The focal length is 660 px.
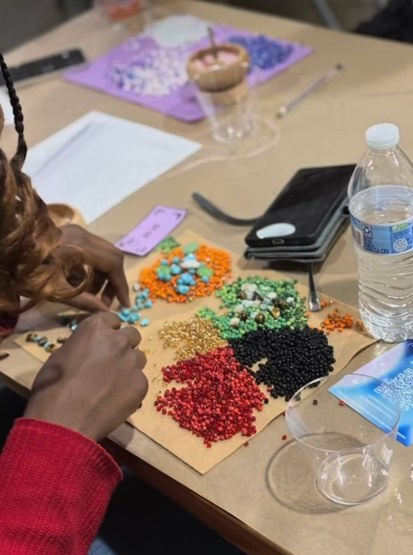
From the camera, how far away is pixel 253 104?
1465 mm

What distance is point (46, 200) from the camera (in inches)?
53.3

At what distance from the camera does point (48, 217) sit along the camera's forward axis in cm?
84

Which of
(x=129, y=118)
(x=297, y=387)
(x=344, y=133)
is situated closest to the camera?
(x=297, y=387)

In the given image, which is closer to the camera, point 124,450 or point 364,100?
point 124,450

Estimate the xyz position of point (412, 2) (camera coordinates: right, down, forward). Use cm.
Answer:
(51, -68, 165)

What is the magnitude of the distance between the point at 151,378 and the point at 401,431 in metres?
0.34

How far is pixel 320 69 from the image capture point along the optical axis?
152cm

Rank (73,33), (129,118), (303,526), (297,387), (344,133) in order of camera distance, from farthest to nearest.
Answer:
(73,33) > (129,118) > (344,133) > (297,387) > (303,526)

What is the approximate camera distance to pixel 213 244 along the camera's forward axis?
112 centimetres

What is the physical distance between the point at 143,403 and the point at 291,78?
936mm

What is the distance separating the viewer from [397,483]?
0.72 meters

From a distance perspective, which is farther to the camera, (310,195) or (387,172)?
(310,195)

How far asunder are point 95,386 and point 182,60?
109cm

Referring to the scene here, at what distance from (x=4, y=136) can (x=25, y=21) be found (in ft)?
7.71

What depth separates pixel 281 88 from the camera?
1499 millimetres

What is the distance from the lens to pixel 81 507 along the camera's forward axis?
2.51 ft

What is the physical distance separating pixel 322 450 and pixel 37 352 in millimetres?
472

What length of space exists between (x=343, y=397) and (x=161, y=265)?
417 millimetres

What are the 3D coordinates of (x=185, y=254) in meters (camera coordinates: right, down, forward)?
(-0.04, -0.04, 1.11)

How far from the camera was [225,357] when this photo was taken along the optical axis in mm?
903

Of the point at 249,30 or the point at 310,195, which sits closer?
the point at 310,195

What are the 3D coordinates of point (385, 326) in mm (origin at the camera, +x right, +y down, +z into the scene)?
(240, 66, 892)
